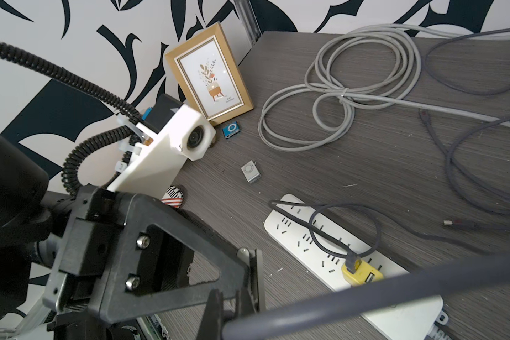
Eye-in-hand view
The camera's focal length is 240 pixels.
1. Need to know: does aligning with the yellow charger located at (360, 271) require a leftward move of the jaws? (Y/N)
N
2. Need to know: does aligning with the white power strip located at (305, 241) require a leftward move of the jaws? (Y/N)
N
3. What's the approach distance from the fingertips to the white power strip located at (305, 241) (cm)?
21.3 centimeters
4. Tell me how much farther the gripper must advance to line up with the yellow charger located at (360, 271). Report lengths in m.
0.132 meters
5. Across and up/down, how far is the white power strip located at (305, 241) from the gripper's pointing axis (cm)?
right by 10.9 centimeters, then down by 17.1 centimeters
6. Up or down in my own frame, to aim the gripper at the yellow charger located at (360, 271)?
down
